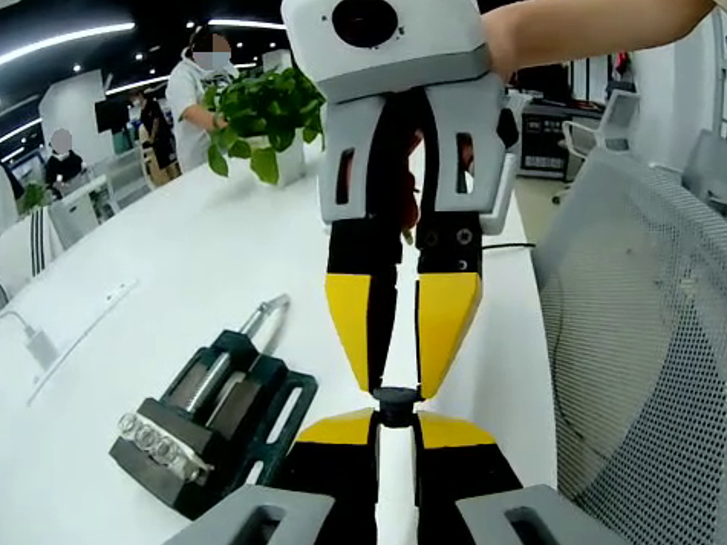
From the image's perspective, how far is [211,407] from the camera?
0.686 feet

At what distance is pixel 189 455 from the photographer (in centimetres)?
15.5

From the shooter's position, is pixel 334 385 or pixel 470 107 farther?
pixel 334 385

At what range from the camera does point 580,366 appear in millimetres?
218

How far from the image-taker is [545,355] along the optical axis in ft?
0.790

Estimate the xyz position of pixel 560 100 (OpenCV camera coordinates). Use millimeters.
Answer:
(1958, -1767, 2493)

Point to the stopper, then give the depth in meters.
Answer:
[392,404], 0.115 meters

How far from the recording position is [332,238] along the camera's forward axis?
136 mm

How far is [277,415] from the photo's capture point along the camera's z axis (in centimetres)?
22.5

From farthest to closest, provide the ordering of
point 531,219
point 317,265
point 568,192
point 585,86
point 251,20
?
1. point 251,20
2. point 585,86
3. point 531,219
4. point 317,265
5. point 568,192

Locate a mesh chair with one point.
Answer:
(683, 378)

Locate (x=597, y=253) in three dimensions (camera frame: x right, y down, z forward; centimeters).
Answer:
(22.0, -1.9, 24.8)

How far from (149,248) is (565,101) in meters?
3.526

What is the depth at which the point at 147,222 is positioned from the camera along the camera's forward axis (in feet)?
2.285

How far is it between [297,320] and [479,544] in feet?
0.971

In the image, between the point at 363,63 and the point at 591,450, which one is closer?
the point at 363,63

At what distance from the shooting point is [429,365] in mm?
111

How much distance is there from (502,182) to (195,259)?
19.38 inches

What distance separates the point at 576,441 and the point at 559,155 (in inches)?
124.10
